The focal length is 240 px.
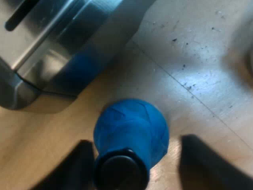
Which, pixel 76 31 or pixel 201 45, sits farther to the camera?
pixel 201 45

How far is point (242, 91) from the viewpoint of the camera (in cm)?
15.5

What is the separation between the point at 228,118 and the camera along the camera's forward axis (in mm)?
158

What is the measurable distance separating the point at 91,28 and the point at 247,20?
0.334ft

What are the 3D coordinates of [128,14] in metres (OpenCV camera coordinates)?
(0.001, -0.039, 0.119)

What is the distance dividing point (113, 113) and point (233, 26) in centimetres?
9.3

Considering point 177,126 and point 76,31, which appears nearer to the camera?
point 76,31

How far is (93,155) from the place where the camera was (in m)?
0.12

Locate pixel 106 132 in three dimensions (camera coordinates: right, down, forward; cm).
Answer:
(-1.1, 2.2, 13.7)

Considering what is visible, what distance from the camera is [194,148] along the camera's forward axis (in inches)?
3.85

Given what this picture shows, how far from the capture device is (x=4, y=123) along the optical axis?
0.560 ft

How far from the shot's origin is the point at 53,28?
103mm

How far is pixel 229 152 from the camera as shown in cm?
16.0

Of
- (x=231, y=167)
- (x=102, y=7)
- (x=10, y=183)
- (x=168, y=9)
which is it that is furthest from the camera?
(x=10, y=183)

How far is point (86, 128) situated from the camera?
0.17 metres

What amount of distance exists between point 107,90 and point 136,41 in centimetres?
3.7

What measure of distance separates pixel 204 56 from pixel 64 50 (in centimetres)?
9.0
